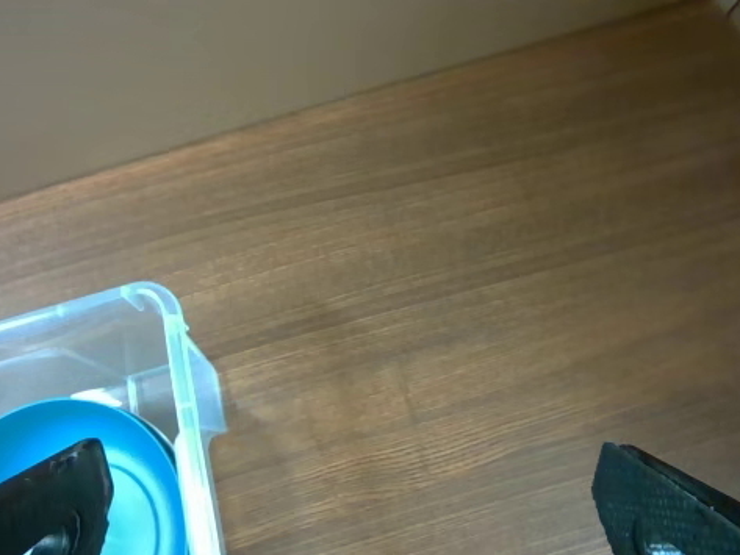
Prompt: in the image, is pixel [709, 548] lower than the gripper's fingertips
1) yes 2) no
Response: 1) yes

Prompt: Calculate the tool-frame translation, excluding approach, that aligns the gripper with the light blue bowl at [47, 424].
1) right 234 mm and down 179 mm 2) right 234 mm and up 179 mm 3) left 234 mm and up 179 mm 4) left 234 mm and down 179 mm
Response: 4) left 234 mm and down 179 mm

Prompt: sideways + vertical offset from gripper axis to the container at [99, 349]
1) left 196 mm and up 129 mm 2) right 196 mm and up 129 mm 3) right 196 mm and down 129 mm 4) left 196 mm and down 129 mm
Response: 4) left 196 mm and down 129 mm

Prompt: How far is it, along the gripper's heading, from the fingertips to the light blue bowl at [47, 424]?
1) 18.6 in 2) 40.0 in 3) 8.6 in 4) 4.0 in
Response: 3) 8.6 in

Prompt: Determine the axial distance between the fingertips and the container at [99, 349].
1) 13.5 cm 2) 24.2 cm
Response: 2) 24.2 cm

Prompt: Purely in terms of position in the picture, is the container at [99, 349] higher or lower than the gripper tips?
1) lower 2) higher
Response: 2) higher

